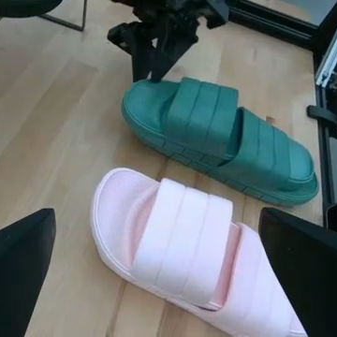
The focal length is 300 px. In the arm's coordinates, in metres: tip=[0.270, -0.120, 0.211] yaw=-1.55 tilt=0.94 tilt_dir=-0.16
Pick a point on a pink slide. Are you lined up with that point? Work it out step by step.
Pink slide: at (192, 238)
Going straight down, the gripper lands at: (91, 312)
Gap right in the image ≈ 0.072 m
Gap up in the image ≈ 0.050 m
Image right, in the arm's axes = (cos(yaw), sin(yaw)) = (cos(-1.55), sin(-1.55)) = (0.021, -1.000)
Image up, in the arm's axes = (-sin(yaw), cos(yaw)) = (1.000, 0.021)
Move = gap right × image right + gap up × image up = 0.072 × (0.021, -1.000) + 0.050 × (1.000, 0.021) = (0.052, -0.071) m
New position = tip + move = (0.270, -0.120) + (0.052, -0.071) = (0.322, -0.191) m
Distance to move = √(0.052² + (-0.071)²) = 0.088 m
Lined up (within 0.02 m)? 0.088 ≥ 0.02, so no
